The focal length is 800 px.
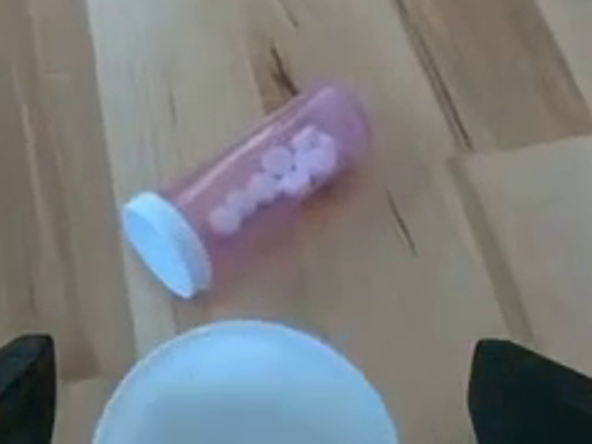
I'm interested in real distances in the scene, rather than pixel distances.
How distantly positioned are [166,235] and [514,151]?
10.0cm

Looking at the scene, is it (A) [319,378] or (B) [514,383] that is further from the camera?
(A) [319,378]

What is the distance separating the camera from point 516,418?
9.6cm

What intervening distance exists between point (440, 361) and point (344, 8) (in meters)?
0.112

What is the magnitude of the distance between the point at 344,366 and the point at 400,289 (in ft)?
0.273

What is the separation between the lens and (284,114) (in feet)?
0.681

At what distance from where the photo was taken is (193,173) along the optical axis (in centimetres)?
19.5

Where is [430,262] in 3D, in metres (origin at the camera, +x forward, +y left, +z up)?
(0.208, -0.033, -0.010)

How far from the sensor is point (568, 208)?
21.8cm

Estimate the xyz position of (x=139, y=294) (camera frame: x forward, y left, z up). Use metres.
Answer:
(0.198, 0.040, -0.018)

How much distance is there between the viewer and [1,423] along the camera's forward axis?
7.9cm

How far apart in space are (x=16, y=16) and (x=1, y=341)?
0.105 metres

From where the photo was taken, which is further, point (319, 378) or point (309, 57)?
point (309, 57)

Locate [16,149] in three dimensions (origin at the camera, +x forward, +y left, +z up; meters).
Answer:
(0.216, 0.078, 0.020)

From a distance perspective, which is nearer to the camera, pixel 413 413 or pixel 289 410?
pixel 289 410

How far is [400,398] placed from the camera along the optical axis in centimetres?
19.1

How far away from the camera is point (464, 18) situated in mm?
247

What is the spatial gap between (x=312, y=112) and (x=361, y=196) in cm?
2.6

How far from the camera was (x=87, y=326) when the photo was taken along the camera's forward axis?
0.634 ft

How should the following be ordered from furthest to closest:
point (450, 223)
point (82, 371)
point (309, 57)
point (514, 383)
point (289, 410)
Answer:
point (309, 57) > point (450, 223) > point (82, 371) > point (289, 410) > point (514, 383)

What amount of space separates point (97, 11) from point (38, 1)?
0.063 ft

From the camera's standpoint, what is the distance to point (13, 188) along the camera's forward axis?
21.0 cm

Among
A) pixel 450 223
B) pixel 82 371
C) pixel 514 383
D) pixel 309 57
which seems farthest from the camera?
pixel 309 57
